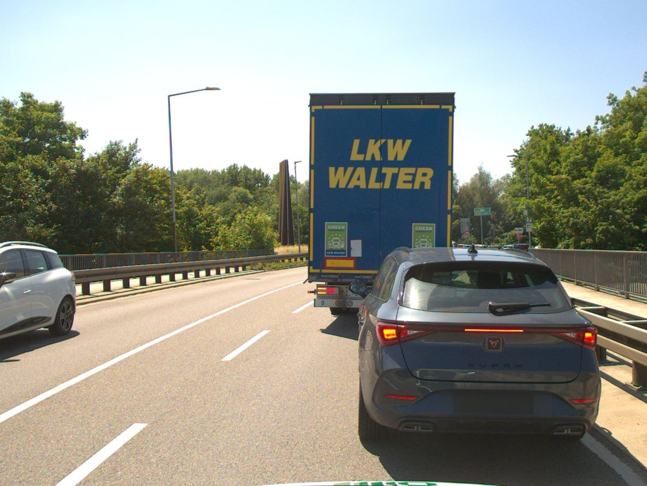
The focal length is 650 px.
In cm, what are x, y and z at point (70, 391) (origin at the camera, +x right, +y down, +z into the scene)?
(-260, 145, 684)

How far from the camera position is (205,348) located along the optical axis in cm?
943

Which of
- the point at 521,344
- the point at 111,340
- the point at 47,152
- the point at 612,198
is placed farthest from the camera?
the point at 612,198

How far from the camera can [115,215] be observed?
35.5 meters

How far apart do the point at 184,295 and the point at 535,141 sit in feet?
152

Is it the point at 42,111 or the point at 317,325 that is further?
the point at 42,111

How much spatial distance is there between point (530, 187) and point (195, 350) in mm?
51899

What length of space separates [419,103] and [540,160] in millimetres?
49072

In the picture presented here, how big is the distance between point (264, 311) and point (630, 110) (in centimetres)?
5950

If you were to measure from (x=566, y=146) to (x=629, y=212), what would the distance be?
15397 mm

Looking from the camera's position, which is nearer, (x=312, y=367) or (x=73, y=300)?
(x=312, y=367)

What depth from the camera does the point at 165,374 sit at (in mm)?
7587

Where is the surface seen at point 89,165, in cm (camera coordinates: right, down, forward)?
(-1063, -337, 3024)

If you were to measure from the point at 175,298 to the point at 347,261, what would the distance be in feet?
27.0

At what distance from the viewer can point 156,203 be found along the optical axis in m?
33.5

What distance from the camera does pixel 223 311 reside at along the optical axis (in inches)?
580

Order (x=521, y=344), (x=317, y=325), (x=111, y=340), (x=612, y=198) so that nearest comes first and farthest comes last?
(x=521, y=344), (x=111, y=340), (x=317, y=325), (x=612, y=198)

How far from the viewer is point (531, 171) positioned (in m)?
55.2

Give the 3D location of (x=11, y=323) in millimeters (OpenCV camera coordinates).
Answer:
(-4275, 1058, 9159)

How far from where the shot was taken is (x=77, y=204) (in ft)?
108

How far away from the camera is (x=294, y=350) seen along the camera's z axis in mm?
9242

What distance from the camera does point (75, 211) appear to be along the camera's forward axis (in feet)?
98.9

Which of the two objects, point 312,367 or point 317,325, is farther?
point 317,325
